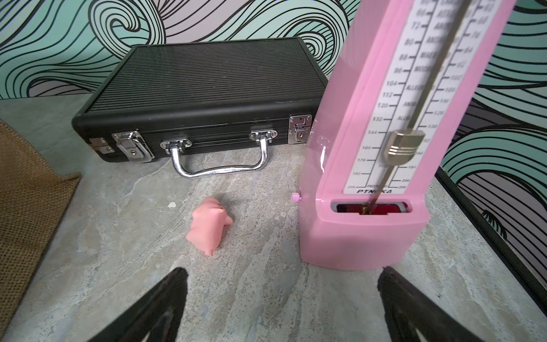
Query: How far forward is the pink metronome, measured from the fingertips along where the gripper points, in cm?
Result: I'd say 4.0 centimeters.
Query: How much lateral travel brings the tool tip in line with the pink metronome, in cm?
Result: Should be 6.4 centimeters right.
